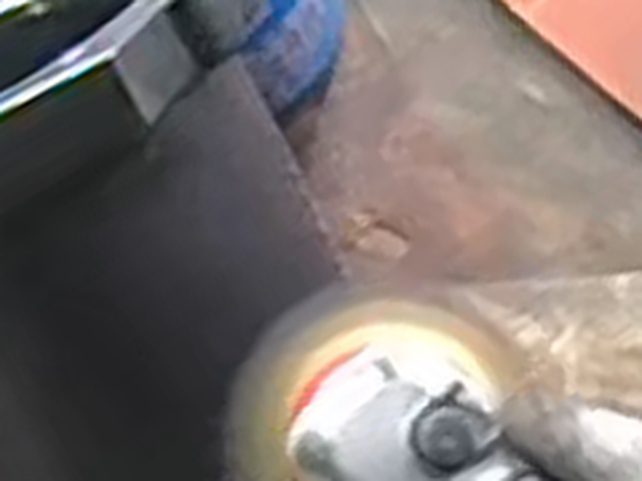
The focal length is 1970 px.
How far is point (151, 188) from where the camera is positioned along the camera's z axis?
591mm

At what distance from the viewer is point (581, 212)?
3.189 feet

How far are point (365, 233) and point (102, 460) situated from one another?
0.39 meters

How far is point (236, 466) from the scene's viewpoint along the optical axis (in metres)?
0.60

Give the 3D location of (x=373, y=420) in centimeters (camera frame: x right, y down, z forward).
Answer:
(1.4, 4.8, 52.3)

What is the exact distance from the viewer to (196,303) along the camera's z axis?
0.60m

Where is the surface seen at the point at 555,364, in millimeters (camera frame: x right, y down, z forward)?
(113, 60, 951)

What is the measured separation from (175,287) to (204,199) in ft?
0.10

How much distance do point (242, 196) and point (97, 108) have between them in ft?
0.24

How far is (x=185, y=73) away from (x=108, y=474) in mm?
128

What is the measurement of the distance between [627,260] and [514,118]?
0.09 meters

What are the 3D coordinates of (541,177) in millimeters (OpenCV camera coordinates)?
(110, -31, 983)

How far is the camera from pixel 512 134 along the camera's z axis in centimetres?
99.3

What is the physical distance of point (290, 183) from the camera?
671 mm

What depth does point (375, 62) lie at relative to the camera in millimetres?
1016

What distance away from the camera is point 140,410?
1.984 ft

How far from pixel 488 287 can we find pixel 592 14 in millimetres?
152

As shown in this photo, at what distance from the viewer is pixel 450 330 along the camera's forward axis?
0.59 m
